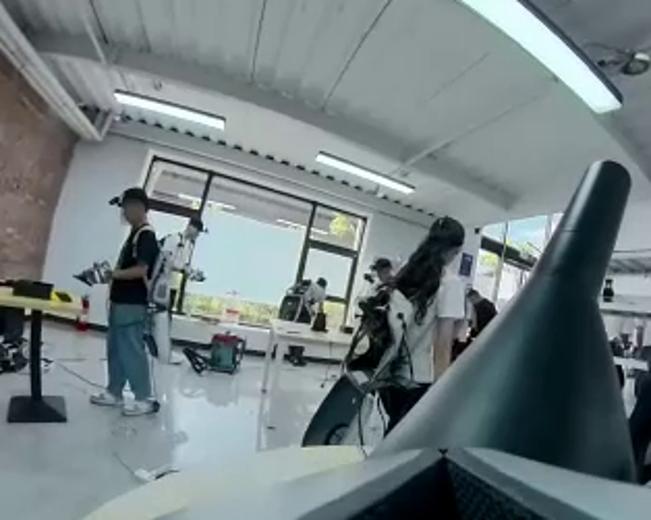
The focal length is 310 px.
(1) Give me the range from the camera to the point at x=289, y=233. Report lengths in m.
Solution: 4.21
(2) Give me the range from the camera to the point at x=295, y=177. Report lengths in m.
Solution: 4.01
(3) Give me the range from the camera to the point at x=193, y=160. Report lengths in m.
Solution: 3.91
